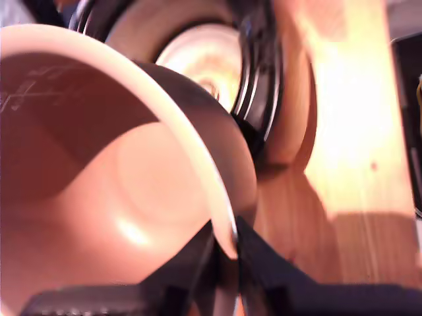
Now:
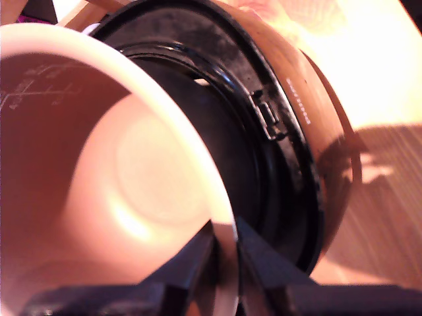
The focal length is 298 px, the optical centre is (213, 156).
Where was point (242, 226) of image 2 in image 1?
on the gripper
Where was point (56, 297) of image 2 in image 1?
on the gripper
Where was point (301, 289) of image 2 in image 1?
on the gripper
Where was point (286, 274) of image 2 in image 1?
on the gripper
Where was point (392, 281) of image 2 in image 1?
[300, 226]
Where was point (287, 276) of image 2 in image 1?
on the gripper
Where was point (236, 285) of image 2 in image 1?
moved
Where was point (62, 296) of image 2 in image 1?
on the gripper
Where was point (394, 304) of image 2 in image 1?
on the gripper
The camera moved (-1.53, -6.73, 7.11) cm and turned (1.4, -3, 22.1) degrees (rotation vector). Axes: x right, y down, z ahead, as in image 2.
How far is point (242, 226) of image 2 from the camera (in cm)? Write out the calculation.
Same point in image 1: it moves with the camera, so can't triangulate
Depth by eye ≈ 11.8 cm
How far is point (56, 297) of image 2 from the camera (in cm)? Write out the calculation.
Same point in image 1: it moves with the camera, so can't triangulate
Depth by eye ≈ 5.8 cm
